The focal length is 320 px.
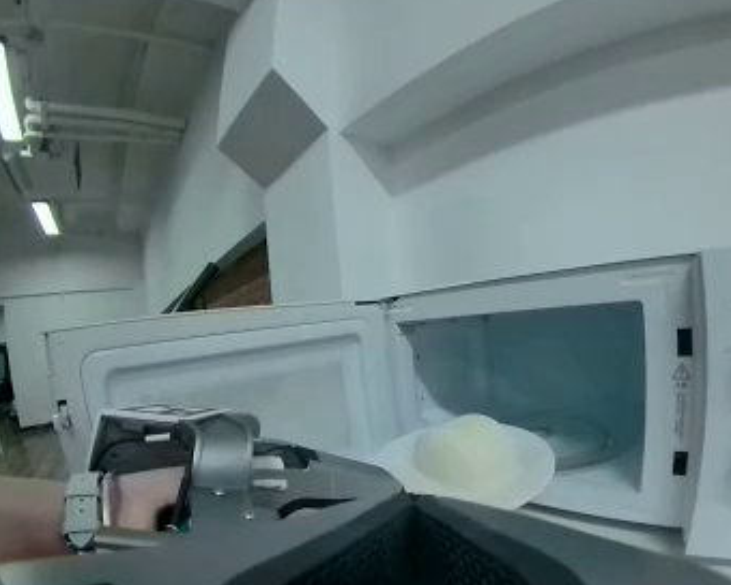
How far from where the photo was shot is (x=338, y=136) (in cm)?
82.7

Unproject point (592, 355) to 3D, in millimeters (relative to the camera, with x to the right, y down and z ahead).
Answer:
(365, 96, 437)

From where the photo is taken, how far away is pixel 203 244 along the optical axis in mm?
2011

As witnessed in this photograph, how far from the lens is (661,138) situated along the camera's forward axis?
0.407 m

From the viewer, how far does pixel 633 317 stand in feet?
1.265

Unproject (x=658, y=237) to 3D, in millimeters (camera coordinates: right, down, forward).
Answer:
(487, -111, 417)

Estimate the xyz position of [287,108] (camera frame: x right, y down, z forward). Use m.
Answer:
(-0.213, -0.480, 0.817)

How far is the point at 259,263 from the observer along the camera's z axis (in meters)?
1.716

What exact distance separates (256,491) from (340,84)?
948mm

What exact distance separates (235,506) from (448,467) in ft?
0.521

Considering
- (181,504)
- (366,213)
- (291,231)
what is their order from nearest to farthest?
(181,504) < (366,213) < (291,231)

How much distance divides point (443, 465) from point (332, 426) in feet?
0.562

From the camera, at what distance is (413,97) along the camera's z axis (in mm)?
701

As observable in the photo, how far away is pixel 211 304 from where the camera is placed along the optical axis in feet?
7.958

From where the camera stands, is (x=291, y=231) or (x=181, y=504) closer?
(x=181, y=504)

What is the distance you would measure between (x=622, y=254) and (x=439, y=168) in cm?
47.8

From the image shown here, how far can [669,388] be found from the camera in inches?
7.10

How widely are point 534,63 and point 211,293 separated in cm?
241.5

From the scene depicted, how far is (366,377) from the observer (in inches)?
15.16

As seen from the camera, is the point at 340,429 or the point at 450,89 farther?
the point at 450,89

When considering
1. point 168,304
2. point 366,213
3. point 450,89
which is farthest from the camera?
point 168,304

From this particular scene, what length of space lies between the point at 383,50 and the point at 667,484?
94.1 centimetres

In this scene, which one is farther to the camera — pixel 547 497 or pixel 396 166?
pixel 396 166
